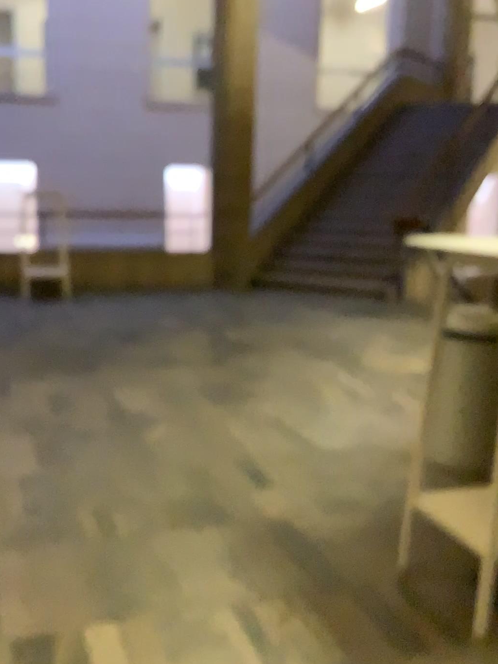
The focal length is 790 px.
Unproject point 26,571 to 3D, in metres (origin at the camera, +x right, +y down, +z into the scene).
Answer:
(-0.79, 0.85, 2.76)

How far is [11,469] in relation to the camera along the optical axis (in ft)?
12.2

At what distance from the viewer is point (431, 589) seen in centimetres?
274

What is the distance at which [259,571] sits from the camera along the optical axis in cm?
284

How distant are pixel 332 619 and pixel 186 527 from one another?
2.78ft

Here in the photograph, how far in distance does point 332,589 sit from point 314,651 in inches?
15.6

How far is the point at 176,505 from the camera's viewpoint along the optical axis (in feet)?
11.2

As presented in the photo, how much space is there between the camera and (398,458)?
13.5 feet

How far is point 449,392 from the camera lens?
3.78m

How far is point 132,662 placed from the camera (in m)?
2.25

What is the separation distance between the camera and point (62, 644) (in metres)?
2.32

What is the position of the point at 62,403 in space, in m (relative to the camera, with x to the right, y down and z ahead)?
(-1.13, 0.43, 4.76)

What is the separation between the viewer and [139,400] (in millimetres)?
4890

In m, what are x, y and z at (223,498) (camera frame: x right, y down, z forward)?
(-0.11, 0.74, 3.50)
